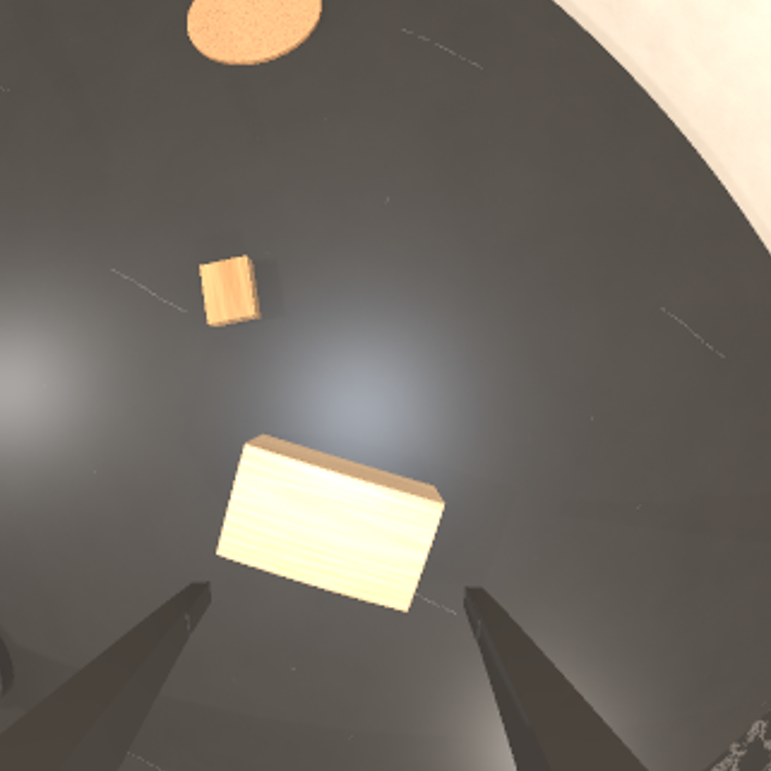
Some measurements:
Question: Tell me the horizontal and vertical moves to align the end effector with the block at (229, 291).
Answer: left: 6.5 centimetres, up: 10.4 centimetres

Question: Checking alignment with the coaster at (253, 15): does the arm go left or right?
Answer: left

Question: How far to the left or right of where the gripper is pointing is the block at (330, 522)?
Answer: left: 0.9 centimetres

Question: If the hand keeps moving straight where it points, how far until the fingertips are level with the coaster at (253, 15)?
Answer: about 15.8 centimetres

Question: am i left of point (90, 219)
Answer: no

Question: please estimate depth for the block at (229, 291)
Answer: about 27.6 centimetres

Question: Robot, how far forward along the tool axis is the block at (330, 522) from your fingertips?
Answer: about 10.1 centimetres

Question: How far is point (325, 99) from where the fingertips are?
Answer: about 27.5 centimetres

